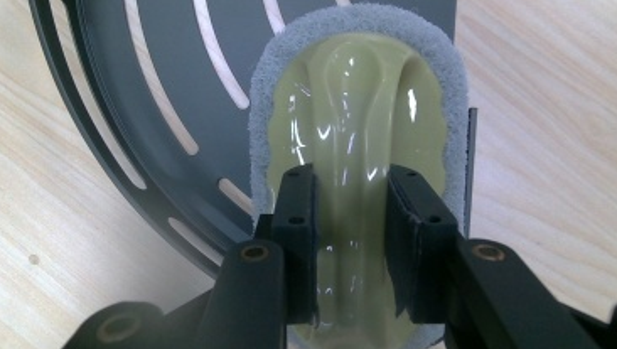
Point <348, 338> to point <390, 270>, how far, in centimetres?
approximately 2.4 centimetres
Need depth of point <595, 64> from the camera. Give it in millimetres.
approximately 209 millimetres
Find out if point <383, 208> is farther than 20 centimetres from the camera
no
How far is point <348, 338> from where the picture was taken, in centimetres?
approximately 10.1 centimetres
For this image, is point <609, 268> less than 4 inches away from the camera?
no
